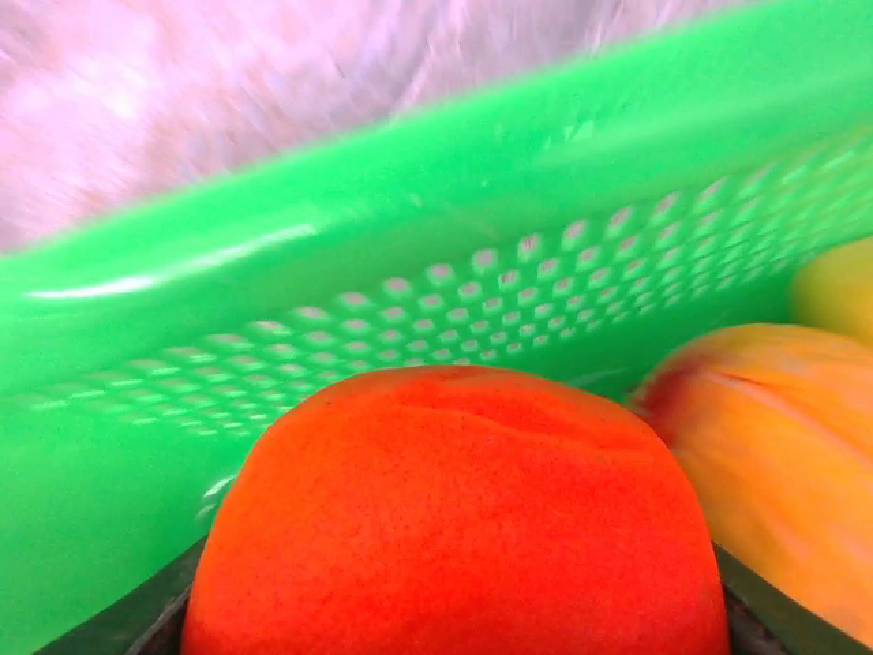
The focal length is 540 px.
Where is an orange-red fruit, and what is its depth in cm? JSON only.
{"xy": [434, 511], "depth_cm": 6.2}
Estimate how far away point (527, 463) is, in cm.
6.6
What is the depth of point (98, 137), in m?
0.184
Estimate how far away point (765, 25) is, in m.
0.070
